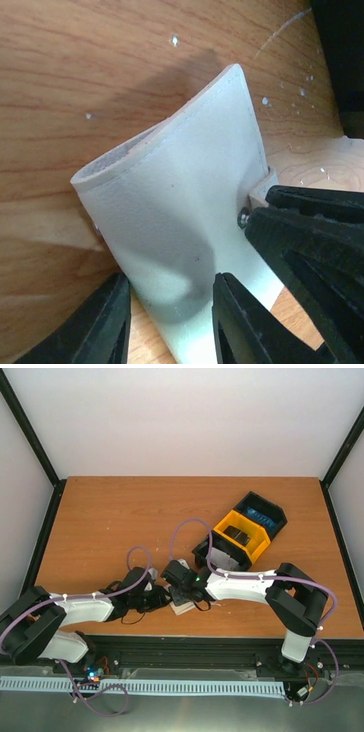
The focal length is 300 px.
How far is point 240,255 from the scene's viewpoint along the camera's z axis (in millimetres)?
112

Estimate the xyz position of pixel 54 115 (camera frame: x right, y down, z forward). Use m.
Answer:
(-0.033, -0.017, 0.075)

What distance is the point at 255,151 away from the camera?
115 mm

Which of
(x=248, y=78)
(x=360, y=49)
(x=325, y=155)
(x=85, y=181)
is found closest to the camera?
(x=85, y=181)

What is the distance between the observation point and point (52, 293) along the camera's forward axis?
0.080 m

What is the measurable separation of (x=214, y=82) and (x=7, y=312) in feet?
0.293

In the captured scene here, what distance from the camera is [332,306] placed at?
0.094 m

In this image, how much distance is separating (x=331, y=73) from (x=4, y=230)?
205 mm

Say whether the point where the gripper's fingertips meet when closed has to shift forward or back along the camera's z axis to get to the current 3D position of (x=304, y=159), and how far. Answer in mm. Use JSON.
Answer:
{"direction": "forward", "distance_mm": 92}

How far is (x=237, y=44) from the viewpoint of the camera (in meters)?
0.126

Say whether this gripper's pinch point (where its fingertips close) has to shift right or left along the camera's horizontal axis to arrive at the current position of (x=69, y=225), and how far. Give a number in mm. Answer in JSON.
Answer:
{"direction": "left", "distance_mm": 28}

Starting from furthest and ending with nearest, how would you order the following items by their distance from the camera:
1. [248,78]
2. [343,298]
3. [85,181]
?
[248,78]
[343,298]
[85,181]

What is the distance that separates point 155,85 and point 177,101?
1.1 cm

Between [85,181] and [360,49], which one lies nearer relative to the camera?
[85,181]

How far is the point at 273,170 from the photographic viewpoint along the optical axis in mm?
125

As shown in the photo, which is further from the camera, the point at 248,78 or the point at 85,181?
the point at 248,78

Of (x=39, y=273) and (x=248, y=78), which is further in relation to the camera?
(x=248, y=78)

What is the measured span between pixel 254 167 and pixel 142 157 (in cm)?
5.6

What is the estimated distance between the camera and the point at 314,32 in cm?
17.5

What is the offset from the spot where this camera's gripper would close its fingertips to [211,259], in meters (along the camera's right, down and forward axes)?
(0.013, -0.009, 0.004)

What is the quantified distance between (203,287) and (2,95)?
0.080 meters

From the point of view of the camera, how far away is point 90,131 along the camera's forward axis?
83mm

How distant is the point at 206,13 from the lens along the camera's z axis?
0.110 m

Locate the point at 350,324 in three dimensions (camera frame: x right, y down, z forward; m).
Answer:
(0.051, 0.044, 0.092)

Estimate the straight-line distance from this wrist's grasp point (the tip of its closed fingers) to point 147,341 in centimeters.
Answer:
2.9

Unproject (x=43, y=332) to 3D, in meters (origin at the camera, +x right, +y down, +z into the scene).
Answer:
(-0.038, 0.042, 0.080)

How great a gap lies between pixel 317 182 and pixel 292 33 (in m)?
0.100
